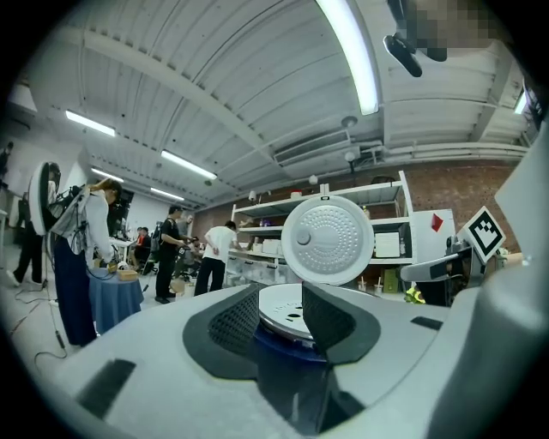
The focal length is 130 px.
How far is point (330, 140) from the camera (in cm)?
162.9
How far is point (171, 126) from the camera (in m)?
1.531
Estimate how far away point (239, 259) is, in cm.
215.5
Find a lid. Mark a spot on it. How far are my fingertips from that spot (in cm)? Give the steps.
Where the fingertips would meet: pixel (288, 279), depth ≈ 11.0 cm
Lid: pixel (327, 233), depth ≈ 36.8 cm
Ahead = object depth - fingertip depth = 36.8 - 11.0 = 25.8 cm
Right of the fingertips ≈ 13.1 cm
Down from the fingertips ≈ -1.2 cm
Distance = √(ahead² + right² + down²) = √(25.8² + 13.1² + (-1.2)²) = 29.0 cm
